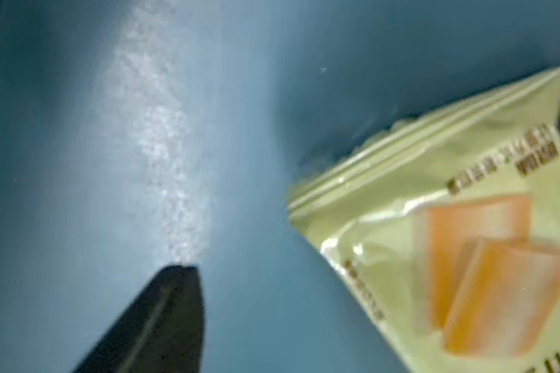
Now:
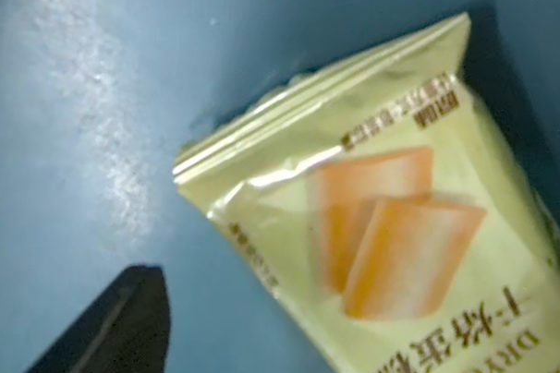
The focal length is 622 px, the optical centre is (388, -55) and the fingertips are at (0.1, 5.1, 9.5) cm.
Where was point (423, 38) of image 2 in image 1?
[521, 90]
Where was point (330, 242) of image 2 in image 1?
[433, 280]
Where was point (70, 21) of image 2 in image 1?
[195, 66]
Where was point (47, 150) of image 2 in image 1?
[170, 184]
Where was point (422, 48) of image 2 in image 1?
[521, 99]
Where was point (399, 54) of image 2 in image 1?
[498, 104]
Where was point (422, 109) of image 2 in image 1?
[524, 158]
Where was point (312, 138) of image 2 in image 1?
[419, 181]
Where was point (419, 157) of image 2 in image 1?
[518, 203]
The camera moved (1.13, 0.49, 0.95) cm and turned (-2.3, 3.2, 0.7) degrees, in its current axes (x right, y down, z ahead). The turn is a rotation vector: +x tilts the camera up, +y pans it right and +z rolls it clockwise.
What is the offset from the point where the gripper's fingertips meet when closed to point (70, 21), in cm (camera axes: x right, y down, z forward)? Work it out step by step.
Same point in image 1: (195, 66)
Lens distortion: small
With the camera's turn undone = (195, 66) rotated by (2.3, -3.2, -0.7) degrees = (159, 45)
Parallax in x = 159 - 70 = 89 px
Pixels from centre = 159 - 388 = -229 px
Depth = (focal length * move right - pixels from centre * move ahead) / parallax = (622 * 1.13 - (-229) * 0.95) / 89 = (702.86 - (-217.55)) / 89 = 920.41 / 89 = 10.3 cm
Right of the camera = (x - centre x) * depth / focal length = (70 - 388) * 10.3 / 622 = -5.3 cm
Down from the camera = (y - centre y) * depth / focal length = (21 - (-55)) * 10.3 / 622 = 1.3 cm
Offset = (right, down, depth) - fingertips = (-5.3, 1.3, 10.3) - (0.1, 5.1, 9.5) = (-5.4, -3.8, 0.8) cm
If I closed now, would that point be between the fingertips? no
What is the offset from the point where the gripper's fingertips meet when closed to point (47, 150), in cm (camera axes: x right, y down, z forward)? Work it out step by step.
Same point in image 1: (170, 184)
Lens distortion: small
With the camera's turn undone = (170, 184) rotated by (2.3, -3.2, -0.7) degrees = (137, 163)
Parallax in x = 137 - 47 = 90 px
Pixels from centre = 137 - 388 = -251 px
Depth = (focal length * move right - pixels from centre * move ahead) / parallax = (622 * 1.13 - (-251) * 0.95) / 90 = (702.86 - (-238.45)) / 90 = 941.31 / 90 = 10.5 cm
Right of the camera: about -5.8 cm
Down from the camera: about 3.2 cm
Offset = (right, down, depth) - fingertips = (-5.8, 3.2, 10.5) - (0.1, 5.1, 9.5) = (-5.9, -1.9, 1.0) cm
If I closed now, would that point be between the fingertips? no
